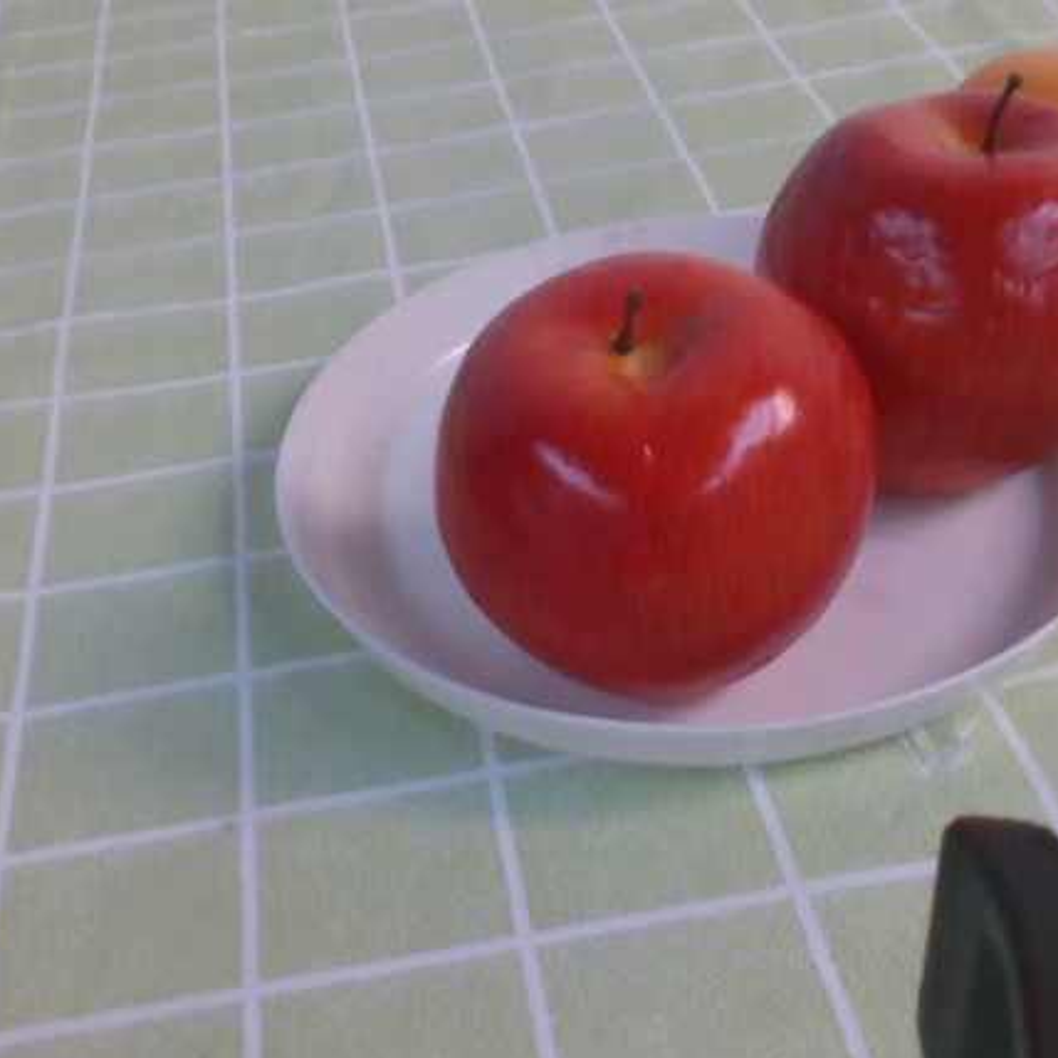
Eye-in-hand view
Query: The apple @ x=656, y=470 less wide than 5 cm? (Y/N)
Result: N
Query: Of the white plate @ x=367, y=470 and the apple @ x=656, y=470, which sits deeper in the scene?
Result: white plate
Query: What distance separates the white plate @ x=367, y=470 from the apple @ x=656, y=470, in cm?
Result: 12.7
